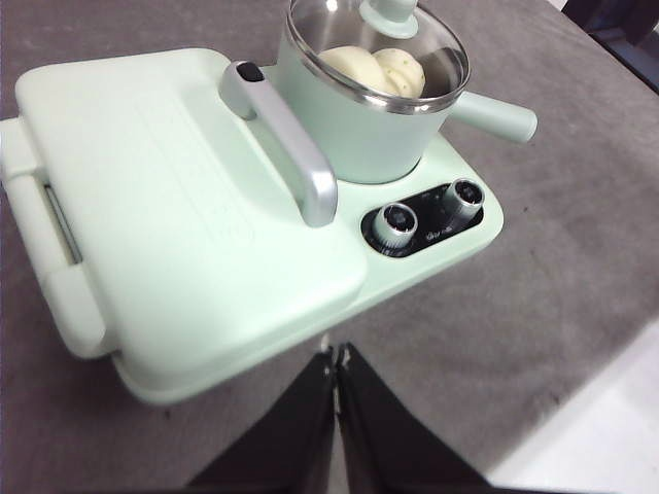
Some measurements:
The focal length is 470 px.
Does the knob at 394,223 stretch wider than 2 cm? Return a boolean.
true
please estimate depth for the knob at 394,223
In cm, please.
Somewhere near 36.6 cm.
